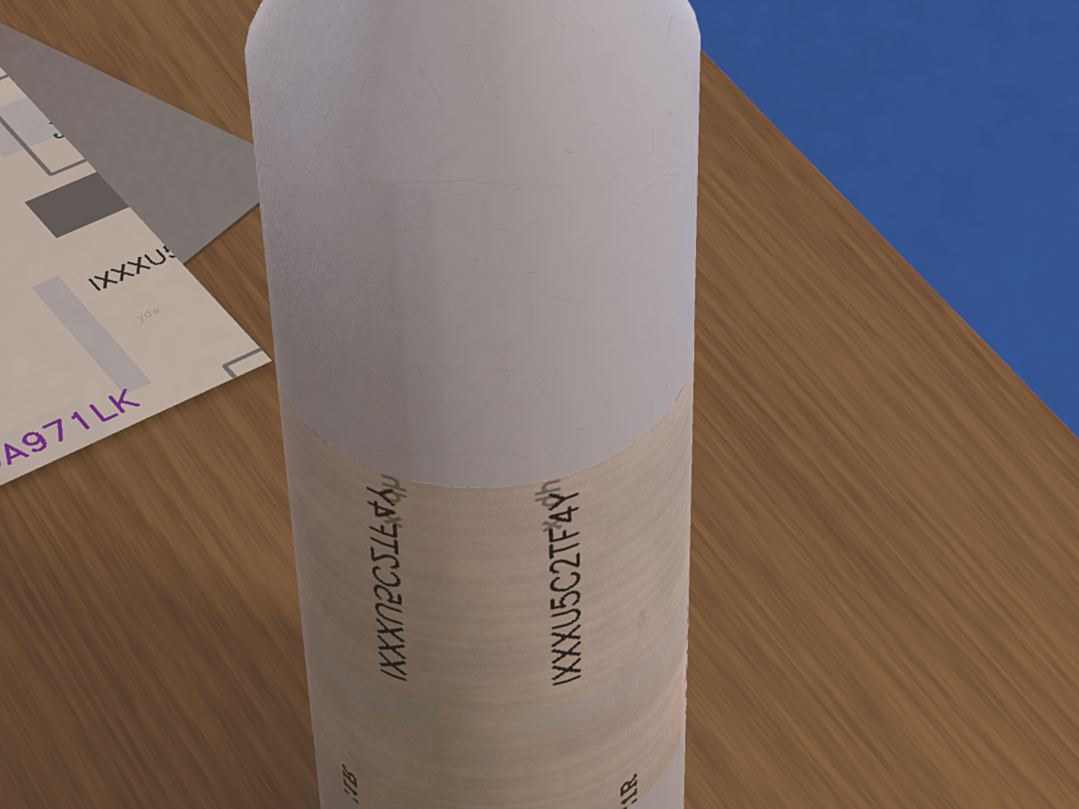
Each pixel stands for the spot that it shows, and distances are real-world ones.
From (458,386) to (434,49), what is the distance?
73 millimetres

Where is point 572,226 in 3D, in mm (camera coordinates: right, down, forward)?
(6, -33, 600)

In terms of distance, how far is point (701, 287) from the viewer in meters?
0.917

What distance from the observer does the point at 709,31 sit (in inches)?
90.55

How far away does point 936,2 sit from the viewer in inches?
91.38

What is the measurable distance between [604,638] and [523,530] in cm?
4.4

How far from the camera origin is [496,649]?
674 millimetres

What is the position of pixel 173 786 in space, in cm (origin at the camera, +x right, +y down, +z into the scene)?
(-9.0, 9.4, 78.7)

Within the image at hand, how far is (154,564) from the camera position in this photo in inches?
33.13

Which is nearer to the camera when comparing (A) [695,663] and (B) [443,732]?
(B) [443,732]

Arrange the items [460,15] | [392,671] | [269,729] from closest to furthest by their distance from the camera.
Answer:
[460,15] → [392,671] → [269,729]

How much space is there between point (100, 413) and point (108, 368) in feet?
0.059

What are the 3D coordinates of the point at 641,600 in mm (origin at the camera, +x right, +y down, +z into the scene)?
(22, 42, 685)

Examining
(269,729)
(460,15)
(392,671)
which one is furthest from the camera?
(269,729)

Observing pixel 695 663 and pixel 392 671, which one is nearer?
pixel 392 671

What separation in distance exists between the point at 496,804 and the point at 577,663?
4.5 centimetres

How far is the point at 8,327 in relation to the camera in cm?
90.7

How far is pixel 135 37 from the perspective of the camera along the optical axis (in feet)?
3.303

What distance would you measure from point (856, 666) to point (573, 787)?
125 mm

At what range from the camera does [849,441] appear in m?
0.870

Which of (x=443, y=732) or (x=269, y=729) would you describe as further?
(x=269, y=729)

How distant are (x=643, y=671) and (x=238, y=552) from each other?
17.6 cm

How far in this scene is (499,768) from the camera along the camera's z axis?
0.701 meters
